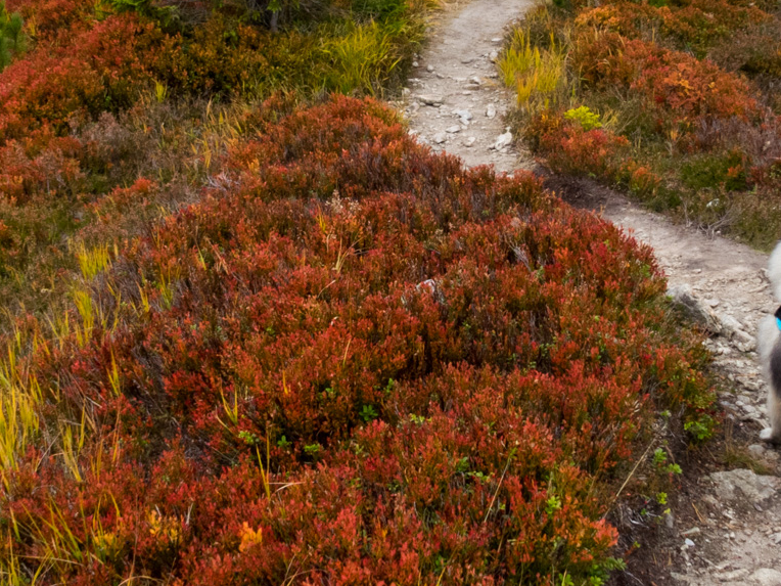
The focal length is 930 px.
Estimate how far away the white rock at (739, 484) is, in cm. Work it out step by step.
Edges: (708, 478), (778, 485)
Physical size ≈ 33.7 cm
Apparent size = sqrt((778 - 708)^2 + (485 - 478)^2) = 70 px
Depth = focal length * physical size / apparent size = 930 * 33.7 / 70 = 447.7 cm
